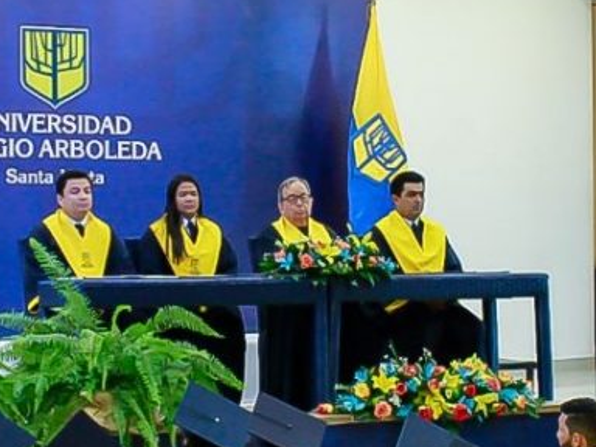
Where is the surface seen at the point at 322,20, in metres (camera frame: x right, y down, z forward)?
(0.16, -1.37, 11.56)

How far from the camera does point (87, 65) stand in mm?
10708

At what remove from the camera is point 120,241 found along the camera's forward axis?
8.97 metres

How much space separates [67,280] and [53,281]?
0.17 meters

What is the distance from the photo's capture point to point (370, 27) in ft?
38.0

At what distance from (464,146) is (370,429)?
6.31 meters

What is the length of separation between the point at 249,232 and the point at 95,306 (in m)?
4.35

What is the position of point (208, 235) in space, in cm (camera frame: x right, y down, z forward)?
(-48, 6, 908)

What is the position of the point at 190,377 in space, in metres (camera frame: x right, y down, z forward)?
(-0.36, 0.51, 5.61)

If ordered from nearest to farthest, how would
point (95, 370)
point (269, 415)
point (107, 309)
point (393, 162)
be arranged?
point (269, 415)
point (95, 370)
point (107, 309)
point (393, 162)

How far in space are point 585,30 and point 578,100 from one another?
0.53 meters

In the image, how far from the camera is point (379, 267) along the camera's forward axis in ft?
23.8

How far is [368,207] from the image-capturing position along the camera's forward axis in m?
11.5

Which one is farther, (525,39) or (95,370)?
(525,39)

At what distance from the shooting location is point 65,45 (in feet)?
34.9

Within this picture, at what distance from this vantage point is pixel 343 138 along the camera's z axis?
11.7 m

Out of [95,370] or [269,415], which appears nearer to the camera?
[269,415]

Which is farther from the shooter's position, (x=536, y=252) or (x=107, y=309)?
(x=536, y=252)

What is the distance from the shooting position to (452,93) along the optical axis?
479 inches

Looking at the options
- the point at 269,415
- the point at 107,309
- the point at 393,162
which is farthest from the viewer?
the point at 393,162

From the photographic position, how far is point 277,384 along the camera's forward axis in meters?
8.18

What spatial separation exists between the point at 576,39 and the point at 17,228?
15.5 ft

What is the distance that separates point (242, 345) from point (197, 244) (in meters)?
0.90
